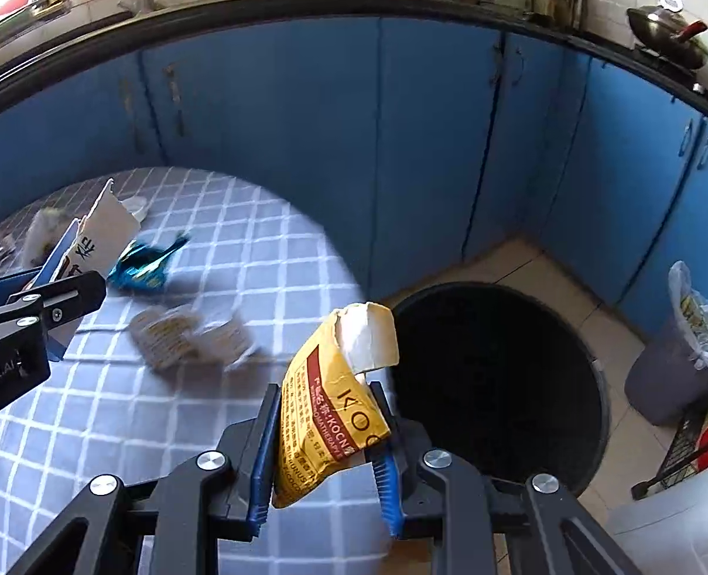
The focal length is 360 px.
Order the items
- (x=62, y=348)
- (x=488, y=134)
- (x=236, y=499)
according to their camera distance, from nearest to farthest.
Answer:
(x=236, y=499) → (x=62, y=348) → (x=488, y=134)

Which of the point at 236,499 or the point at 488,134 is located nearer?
the point at 236,499

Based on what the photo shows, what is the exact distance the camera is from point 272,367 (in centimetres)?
18.2

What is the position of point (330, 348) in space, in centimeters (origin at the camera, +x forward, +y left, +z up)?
(8.7, 0.6, -1.5)

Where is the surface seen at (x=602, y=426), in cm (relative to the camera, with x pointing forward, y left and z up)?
(22.8, -20.7, -10.9)

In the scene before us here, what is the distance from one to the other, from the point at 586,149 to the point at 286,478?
1.179 m

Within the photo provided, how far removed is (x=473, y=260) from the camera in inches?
45.83

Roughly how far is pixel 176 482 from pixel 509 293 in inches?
12.62

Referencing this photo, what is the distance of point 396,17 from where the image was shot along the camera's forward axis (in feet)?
1.585

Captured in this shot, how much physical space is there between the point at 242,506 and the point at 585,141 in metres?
1.194

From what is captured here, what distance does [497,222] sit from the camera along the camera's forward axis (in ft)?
3.576

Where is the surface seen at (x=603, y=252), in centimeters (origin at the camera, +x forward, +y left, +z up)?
(96.2, -81.2, 11.9)

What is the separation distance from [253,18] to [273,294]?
0.413 metres

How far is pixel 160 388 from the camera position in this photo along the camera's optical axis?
0.554ft

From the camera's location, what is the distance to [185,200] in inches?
11.75

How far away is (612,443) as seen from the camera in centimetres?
70.9

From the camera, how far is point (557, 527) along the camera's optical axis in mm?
51

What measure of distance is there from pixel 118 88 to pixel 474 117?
715 mm

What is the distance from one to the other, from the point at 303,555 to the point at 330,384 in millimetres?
95

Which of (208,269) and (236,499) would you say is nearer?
(236,499)

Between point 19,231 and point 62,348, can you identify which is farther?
point 19,231

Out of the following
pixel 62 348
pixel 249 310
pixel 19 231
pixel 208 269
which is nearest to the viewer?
pixel 62 348

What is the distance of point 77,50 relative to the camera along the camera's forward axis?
0.874 ft
